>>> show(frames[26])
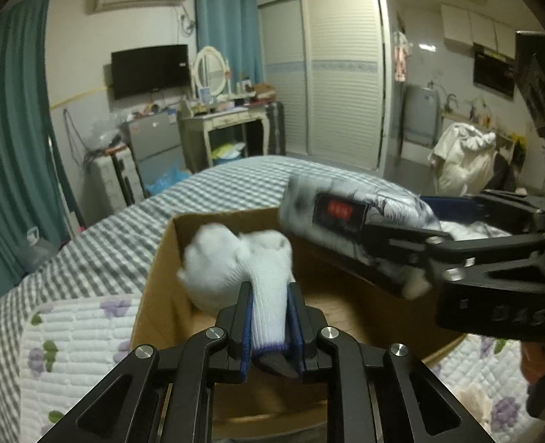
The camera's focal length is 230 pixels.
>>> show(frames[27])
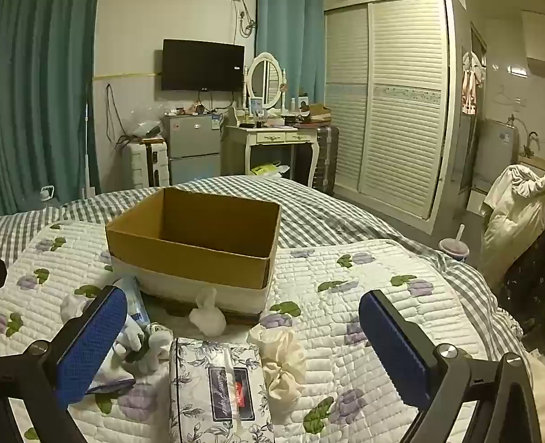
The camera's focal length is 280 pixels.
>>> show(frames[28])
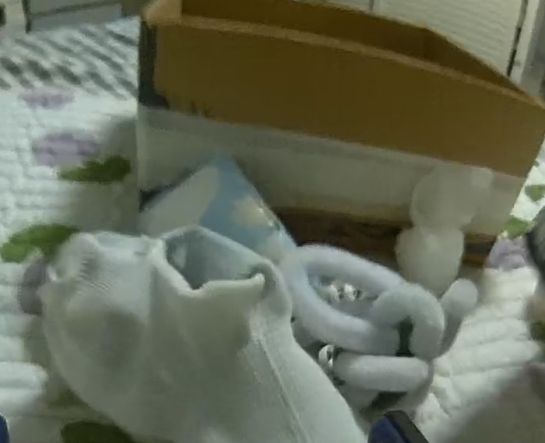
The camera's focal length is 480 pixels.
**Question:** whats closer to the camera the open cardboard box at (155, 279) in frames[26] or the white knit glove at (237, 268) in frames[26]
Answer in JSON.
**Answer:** {"estimate": "white knit glove"}

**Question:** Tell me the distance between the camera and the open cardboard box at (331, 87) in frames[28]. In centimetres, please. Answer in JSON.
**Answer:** {"estimate_cm": 20.8}

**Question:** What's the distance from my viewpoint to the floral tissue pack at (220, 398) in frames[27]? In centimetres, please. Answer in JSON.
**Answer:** {"estimate_cm": 19.1}

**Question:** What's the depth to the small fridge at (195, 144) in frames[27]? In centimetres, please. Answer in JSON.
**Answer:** {"estimate_cm": 191.2}

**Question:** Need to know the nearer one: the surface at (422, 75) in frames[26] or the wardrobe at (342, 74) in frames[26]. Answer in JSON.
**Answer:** {"estimate": "wardrobe at (342, 74) in frames[26]"}

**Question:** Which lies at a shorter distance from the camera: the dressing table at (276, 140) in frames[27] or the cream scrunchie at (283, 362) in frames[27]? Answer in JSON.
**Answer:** {"estimate": "cream scrunchie"}

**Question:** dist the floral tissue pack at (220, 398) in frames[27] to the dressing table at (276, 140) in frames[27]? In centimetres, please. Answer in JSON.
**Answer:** {"estimate_cm": 219.5}

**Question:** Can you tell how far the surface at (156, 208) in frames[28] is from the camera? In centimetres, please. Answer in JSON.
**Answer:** {"estimate_cm": 20.9}

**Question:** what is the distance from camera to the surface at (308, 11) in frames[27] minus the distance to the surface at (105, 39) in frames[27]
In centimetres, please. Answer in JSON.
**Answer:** {"estimate_cm": 77.8}

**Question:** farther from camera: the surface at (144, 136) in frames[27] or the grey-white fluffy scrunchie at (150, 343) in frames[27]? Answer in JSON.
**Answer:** {"estimate": "surface at (144, 136) in frames[27]"}

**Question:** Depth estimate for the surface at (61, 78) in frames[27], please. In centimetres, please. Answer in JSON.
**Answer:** {"estimate_cm": 147.0}

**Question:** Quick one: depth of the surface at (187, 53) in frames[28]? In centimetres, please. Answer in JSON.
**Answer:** {"estimate_cm": 19.4}

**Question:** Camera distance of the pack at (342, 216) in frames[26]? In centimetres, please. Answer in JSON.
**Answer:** {"estimate_cm": 14.1}

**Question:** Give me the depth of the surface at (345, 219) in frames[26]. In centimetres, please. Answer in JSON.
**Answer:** {"estimate_cm": 13.8}

